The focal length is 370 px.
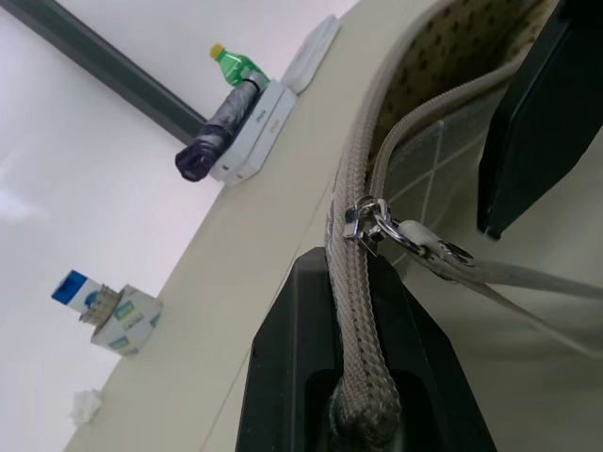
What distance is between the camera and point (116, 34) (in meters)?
0.88

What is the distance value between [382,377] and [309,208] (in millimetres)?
291

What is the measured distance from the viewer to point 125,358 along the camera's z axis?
0.55 meters

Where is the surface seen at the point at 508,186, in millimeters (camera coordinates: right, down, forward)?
(50, -10, 89)

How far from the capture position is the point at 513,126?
8.3 cm

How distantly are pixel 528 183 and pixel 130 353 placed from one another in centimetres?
55.4

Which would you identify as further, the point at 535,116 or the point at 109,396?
the point at 109,396

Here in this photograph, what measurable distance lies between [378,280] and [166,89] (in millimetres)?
974

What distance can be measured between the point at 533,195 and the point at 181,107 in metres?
0.94

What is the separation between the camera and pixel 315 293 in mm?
68

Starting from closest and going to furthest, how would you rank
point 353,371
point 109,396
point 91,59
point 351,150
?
point 353,371 → point 351,150 → point 109,396 → point 91,59

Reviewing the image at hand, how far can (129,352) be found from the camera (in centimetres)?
51.8

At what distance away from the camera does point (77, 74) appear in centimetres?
87.5

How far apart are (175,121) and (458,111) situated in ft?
3.00

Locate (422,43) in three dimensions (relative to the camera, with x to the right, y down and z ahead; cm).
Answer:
(3.3, -5.1, 10.2)

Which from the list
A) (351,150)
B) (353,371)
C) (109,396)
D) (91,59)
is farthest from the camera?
(91,59)

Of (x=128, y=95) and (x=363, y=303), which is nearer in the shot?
(x=363, y=303)

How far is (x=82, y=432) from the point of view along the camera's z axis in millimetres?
513

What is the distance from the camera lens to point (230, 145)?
560 millimetres

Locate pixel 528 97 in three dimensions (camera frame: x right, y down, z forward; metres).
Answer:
(0.050, -0.029, 0.081)

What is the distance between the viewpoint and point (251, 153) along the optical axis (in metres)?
0.56

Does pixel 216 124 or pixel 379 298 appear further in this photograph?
pixel 216 124

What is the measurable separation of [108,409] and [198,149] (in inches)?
14.76
